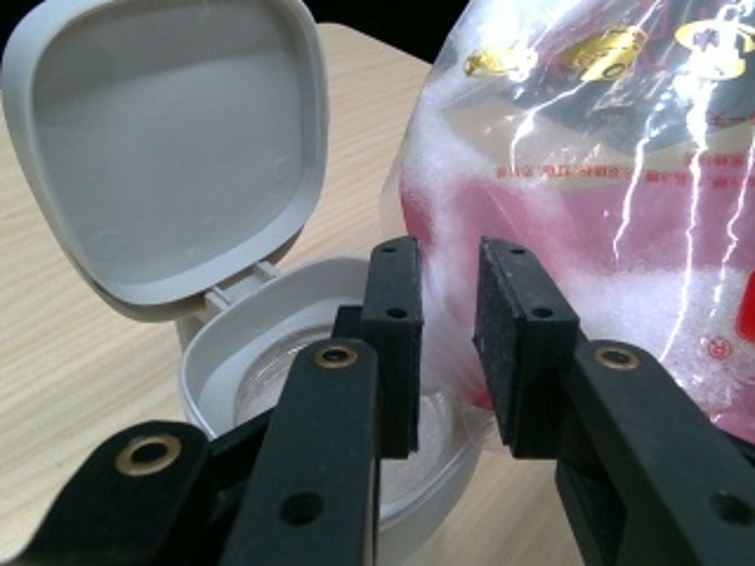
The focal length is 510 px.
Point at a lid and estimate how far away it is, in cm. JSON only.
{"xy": [166, 90], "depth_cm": 11.6}
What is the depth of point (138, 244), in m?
0.13
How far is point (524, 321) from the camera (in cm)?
8.0
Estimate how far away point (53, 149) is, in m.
0.10
